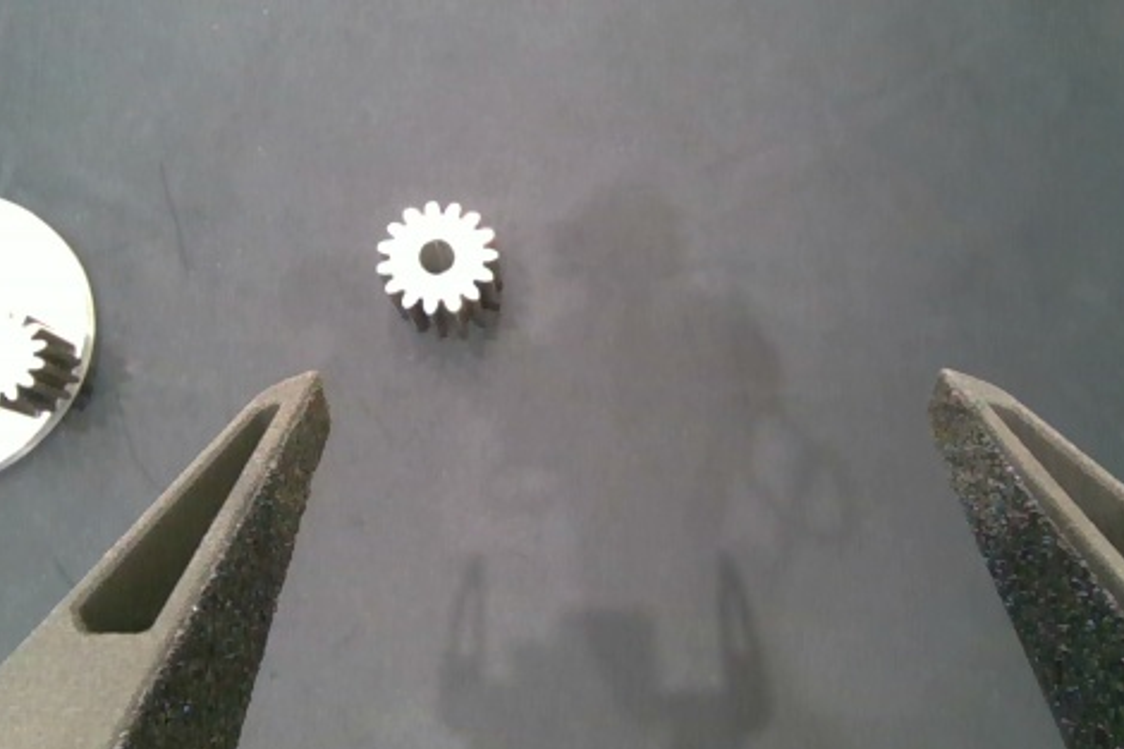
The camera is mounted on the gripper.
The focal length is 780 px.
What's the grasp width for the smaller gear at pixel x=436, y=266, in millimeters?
Roughly 47 mm.

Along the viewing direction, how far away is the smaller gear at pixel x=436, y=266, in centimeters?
Roughly 34.1 cm from the viewpoint.

